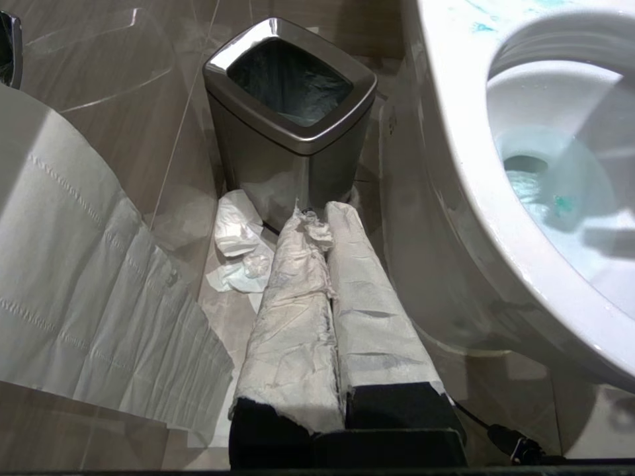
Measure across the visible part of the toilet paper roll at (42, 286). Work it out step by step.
Real span ≈ 9.7 cm
Edge pixels: (19, 384), (80, 134)
Apparent span = √((80 - 19)² + (384 - 134)²) = 257 px
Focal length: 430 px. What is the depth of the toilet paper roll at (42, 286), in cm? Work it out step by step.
Distance from the camera = focal length × real span / apparent span = 430 × 9.7 / 257 = 16.2 cm
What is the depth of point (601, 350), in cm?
30.2
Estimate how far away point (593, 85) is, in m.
0.522
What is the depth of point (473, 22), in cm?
46.0
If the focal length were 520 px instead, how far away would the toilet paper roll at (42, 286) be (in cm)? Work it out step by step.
Distance from the camera = focal length × real span / apparent span = 520 × 9.7 / 257 = 19.6 cm
